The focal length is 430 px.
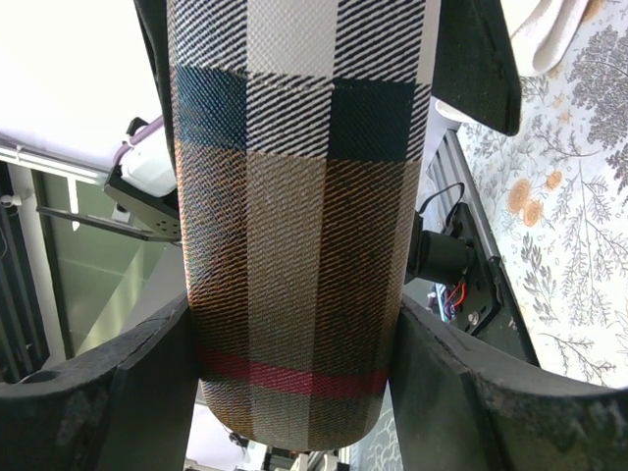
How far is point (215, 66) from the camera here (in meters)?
0.091

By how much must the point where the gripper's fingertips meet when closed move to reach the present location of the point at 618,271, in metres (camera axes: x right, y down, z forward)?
(0.235, 0.007, 0.176)

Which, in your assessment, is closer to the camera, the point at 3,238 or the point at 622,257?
the point at 622,257

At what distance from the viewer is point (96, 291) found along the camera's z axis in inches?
124.53

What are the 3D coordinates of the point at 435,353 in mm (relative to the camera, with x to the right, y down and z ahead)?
(26, 25, 90)

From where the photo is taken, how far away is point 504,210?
503 millimetres

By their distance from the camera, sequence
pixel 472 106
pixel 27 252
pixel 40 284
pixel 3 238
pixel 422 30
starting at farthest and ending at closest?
pixel 40 284
pixel 27 252
pixel 3 238
pixel 472 106
pixel 422 30

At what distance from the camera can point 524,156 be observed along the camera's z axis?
0.494 meters

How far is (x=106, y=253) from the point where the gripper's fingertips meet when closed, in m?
3.115

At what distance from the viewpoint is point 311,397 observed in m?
0.121

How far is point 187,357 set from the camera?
0.117 meters

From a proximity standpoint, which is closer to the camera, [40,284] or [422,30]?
[422,30]

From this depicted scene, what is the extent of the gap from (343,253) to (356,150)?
0.025m

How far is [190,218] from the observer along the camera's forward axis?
0.109 metres

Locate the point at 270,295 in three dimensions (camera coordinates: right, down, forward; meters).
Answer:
(-0.011, 0.016, 0.110)

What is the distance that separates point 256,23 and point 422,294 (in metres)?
0.614

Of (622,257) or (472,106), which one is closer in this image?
(472,106)

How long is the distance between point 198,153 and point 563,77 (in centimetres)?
48.8

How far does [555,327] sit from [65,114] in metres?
0.855

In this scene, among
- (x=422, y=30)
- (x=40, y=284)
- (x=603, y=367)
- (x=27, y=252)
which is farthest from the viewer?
(x=40, y=284)

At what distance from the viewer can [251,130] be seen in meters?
0.095

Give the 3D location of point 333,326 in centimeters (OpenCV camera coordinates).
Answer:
(0.5, 2.4, 11.2)

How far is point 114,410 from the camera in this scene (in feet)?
0.232

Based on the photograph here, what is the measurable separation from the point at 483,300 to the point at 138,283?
2.993 meters

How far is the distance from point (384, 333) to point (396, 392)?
2.1 cm

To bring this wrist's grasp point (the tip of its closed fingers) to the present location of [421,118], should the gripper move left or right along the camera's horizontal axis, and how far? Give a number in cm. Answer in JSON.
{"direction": "right", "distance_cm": 3.1}

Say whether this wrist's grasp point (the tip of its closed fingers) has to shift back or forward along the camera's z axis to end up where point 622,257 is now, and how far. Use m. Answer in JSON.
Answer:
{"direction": "forward", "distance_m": 0.177}
